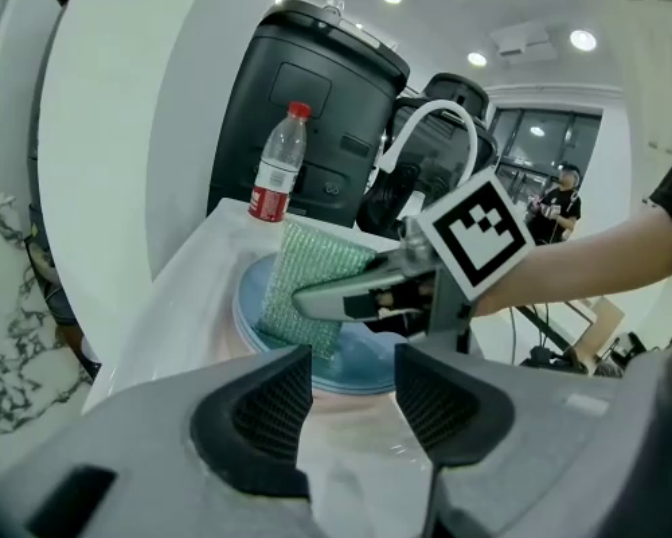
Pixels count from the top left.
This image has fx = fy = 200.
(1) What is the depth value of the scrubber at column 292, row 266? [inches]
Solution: Looks like 7.2 inches.
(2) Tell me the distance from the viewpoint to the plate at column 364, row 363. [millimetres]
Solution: Somewhere near 216 millimetres.
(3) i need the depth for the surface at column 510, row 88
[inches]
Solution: It's roughly 113.3 inches from the lens.
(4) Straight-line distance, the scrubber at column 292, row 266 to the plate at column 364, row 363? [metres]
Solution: ~0.132 metres
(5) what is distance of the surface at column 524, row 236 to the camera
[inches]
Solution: It's 4.0 inches away.
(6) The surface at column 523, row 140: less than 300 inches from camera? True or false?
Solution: True
